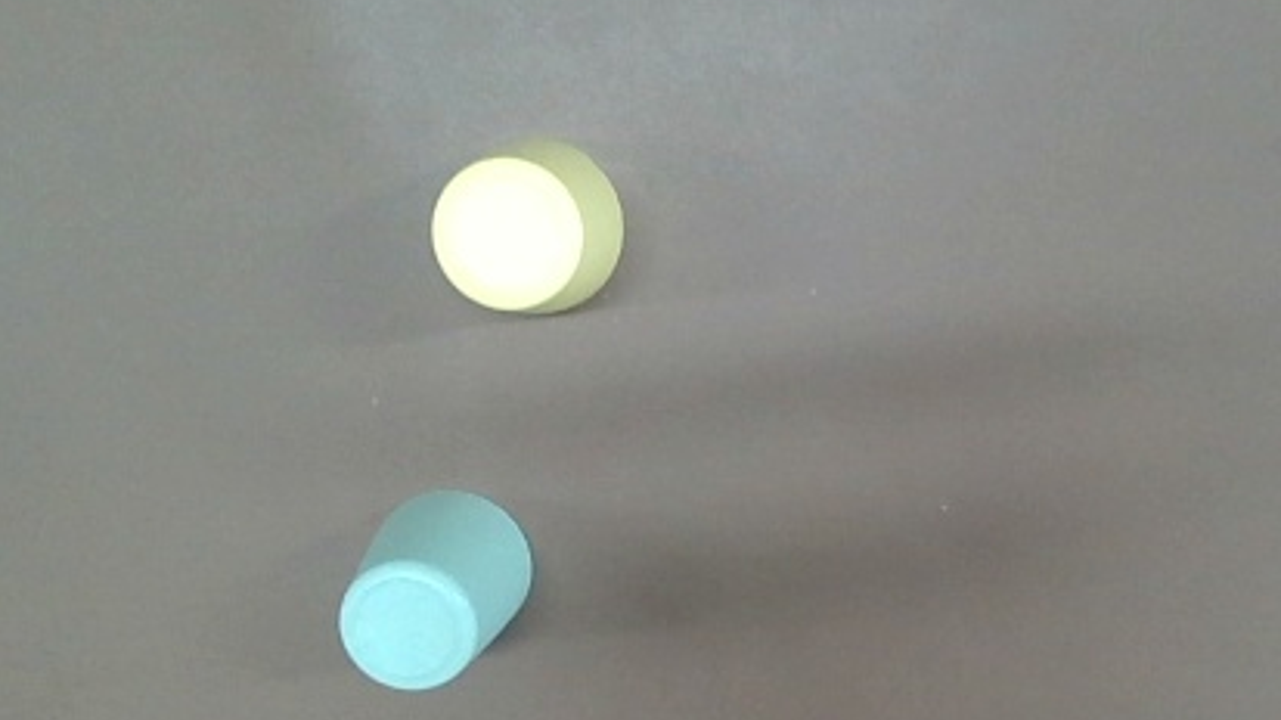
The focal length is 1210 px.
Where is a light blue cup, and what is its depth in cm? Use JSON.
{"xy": [448, 566], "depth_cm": 48.7}
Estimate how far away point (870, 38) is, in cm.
50.9
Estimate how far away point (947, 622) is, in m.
0.58
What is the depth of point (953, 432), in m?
0.55
